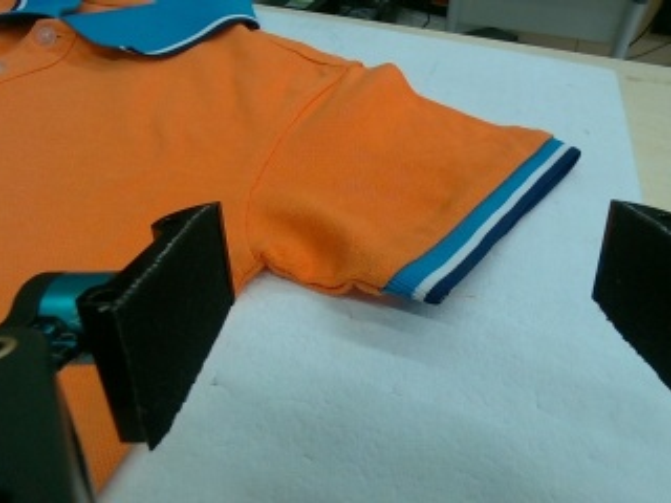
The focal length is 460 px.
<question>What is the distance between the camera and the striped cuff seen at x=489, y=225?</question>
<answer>Roughly 174 mm from the viewpoint.</answer>
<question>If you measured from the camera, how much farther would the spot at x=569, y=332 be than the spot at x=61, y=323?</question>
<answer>Something like 74 mm.</answer>
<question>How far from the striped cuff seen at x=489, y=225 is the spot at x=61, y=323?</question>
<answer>Straight line: 144 mm.</answer>
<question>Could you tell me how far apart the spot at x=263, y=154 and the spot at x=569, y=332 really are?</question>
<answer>It comes to 150 mm.</answer>
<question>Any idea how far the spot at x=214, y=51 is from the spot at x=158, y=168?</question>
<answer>That's roughly 127 mm.</answer>
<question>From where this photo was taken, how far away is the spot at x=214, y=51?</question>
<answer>Looks like 302 mm.</answer>
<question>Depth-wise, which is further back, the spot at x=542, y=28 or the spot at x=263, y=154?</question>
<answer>The spot at x=542, y=28 is more distant.</answer>
